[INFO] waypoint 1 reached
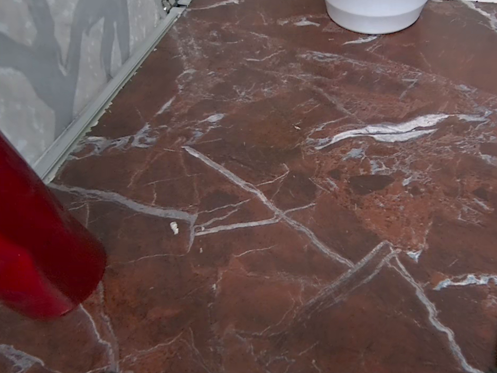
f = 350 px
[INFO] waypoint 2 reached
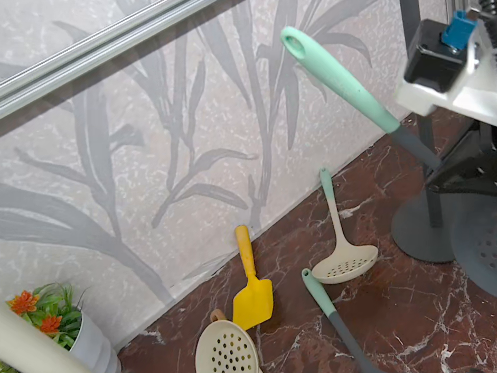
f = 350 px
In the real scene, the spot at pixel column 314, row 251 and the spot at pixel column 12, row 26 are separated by 0.494 m, point to point.
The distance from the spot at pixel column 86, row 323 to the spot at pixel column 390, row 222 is 0.482 m.
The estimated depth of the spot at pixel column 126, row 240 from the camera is 0.620 m.
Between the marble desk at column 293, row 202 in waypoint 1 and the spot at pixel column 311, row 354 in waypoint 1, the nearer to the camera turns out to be the spot at pixel column 311, row 354 in waypoint 1.
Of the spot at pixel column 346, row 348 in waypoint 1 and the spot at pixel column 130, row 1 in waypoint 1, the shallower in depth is the spot at pixel column 346, row 348 in waypoint 1.
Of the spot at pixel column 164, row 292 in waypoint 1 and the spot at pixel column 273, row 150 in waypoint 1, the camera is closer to the spot at pixel column 164, row 292 in waypoint 1.
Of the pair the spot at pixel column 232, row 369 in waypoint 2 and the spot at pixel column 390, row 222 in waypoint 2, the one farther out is the spot at pixel column 390, row 222 in waypoint 2.
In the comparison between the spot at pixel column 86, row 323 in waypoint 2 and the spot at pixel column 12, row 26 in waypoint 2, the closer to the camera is the spot at pixel column 12, row 26 in waypoint 2.
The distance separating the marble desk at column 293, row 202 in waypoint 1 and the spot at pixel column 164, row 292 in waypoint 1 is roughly 0.085 m.
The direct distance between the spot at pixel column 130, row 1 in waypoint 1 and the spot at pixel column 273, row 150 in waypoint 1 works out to 0.283 m.
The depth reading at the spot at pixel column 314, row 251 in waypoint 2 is 0.595 m.
